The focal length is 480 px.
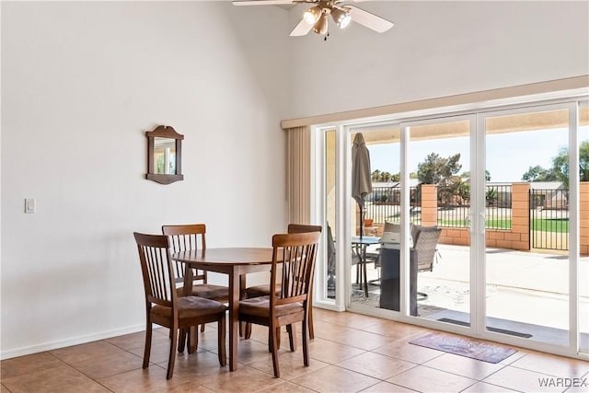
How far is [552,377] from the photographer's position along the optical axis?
10.9 ft

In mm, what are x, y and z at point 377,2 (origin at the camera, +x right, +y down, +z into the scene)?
(857, -1999, 4910)

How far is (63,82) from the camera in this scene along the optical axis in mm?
4047

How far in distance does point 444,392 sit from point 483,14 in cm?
307

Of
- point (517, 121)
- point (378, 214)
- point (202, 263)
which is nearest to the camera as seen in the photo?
point (202, 263)

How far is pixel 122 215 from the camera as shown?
174 inches

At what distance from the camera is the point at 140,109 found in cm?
454

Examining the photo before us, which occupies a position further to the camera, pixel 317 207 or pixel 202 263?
pixel 317 207

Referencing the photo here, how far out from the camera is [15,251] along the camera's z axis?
150 inches

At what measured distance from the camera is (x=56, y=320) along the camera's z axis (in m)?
4.04

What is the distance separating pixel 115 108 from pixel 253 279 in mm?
2458

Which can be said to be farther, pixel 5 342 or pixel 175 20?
pixel 175 20

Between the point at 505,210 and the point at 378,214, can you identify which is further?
the point at 378,214

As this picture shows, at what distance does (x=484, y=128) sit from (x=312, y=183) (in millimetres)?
2046

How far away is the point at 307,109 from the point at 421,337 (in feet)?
9.26

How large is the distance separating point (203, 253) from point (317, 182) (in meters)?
2.07

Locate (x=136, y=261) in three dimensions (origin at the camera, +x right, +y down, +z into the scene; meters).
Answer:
(-1.50, 0.62, 4.55)

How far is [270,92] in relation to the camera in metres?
5.68

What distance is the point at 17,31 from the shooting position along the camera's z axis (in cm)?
380

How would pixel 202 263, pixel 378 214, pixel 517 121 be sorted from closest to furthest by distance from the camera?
pixel 202 263
pixel 517 121
pixel 378 214

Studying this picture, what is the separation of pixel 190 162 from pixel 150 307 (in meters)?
1.80

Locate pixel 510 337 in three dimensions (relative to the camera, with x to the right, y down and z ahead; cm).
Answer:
(185, 121, 408)

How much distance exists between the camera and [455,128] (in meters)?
4.48
